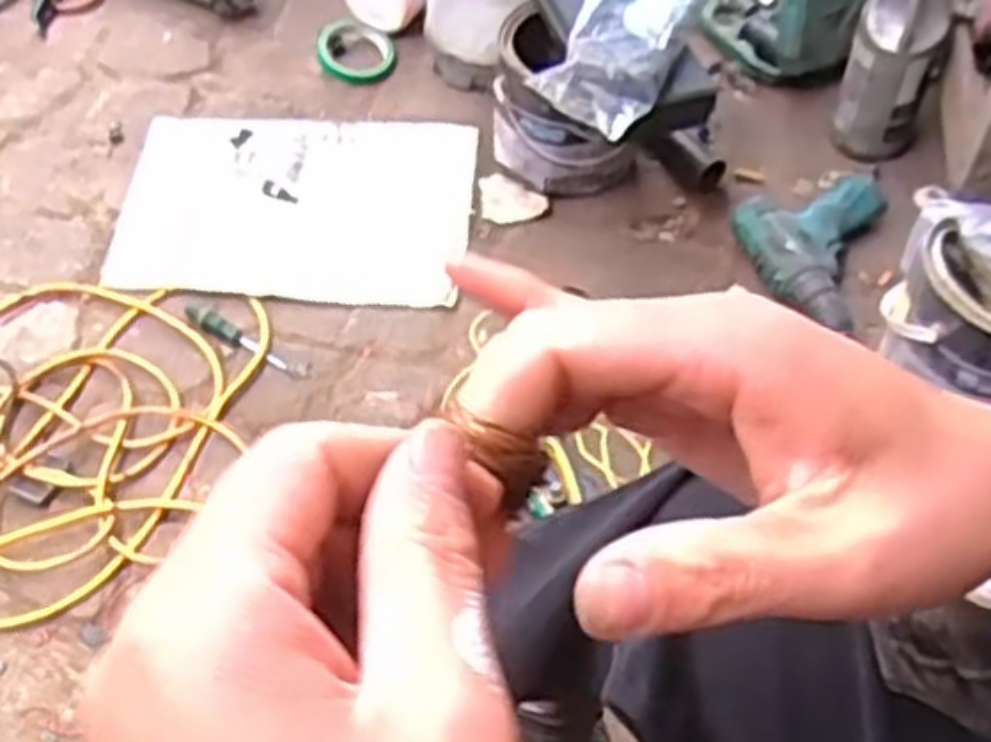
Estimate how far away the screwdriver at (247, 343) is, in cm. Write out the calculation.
Edges: (184, 309), (303, 372)
Real size across the view ≈ 13.2 cm
Size in pixels = sqrt((303 - 184)^2 + (372 - 309)^2) = 135 px
Focal length ≈ 1150 px
Depth = focal length * real size / size in pixels = 1150 * 13.2 / 135 = 112.4 cm
